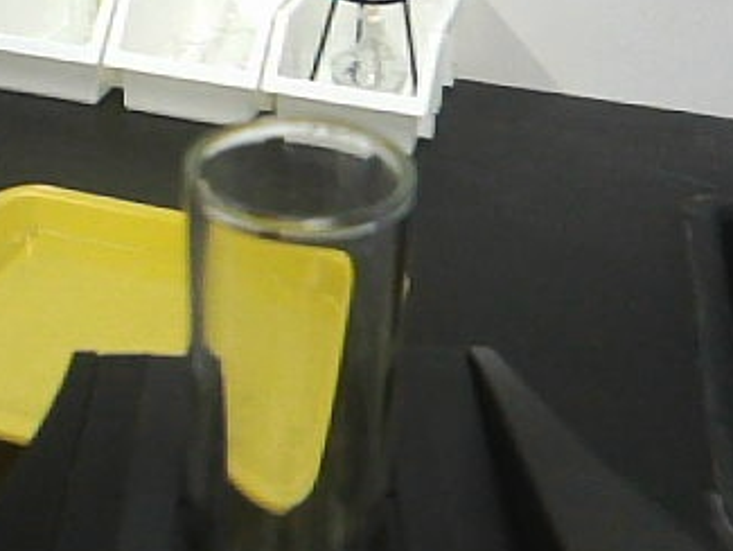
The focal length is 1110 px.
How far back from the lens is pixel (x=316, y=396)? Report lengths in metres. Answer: approx. 0.106 metres
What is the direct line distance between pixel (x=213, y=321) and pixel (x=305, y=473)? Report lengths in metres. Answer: approx. 0.017 metres
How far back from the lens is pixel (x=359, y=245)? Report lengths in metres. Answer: approx. 0.104 metres
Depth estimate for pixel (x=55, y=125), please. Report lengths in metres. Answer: approx. 1.046 metres
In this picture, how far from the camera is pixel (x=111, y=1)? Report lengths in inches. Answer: approx. 41.1 inches
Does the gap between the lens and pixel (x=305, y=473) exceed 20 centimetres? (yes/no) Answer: no
